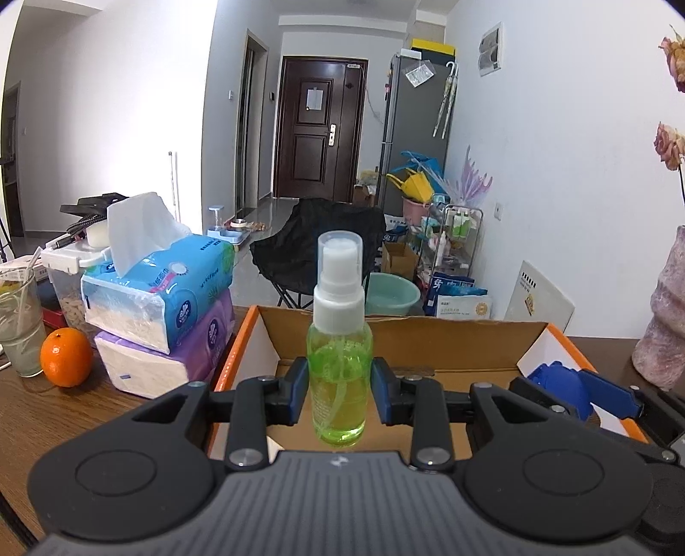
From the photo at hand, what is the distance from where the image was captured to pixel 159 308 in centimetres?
20.8

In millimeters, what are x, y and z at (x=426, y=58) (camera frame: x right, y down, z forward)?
(751, -2005, 2235)

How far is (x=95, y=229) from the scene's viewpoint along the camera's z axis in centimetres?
25.6

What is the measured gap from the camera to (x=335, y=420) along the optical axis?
14.4 centimetres

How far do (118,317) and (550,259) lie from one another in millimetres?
1324

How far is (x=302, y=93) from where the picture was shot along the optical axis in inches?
151.28

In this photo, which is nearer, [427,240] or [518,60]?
[518,60]

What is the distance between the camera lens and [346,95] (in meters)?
3.832

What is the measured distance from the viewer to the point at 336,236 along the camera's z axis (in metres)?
0.122

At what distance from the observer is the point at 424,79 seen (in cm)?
226.4

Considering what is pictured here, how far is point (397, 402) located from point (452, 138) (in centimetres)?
277.9

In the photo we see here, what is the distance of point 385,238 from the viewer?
2582mm

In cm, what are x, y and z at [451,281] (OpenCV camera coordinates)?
(64.3, -2.1, 178.5)

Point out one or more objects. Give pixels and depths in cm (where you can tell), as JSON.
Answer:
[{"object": "drinking glass", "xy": [19, 325]}, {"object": "green spray bottle", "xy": [339, 364], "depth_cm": 13.0}, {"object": "open cardboard box", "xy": [407, 338], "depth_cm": 31.4}]

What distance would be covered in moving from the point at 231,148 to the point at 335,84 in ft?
6.452

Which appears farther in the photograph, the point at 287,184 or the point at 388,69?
the point at 287,184

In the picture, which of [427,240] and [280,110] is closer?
[427,240]

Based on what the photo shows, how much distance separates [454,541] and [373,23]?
4.659 metres
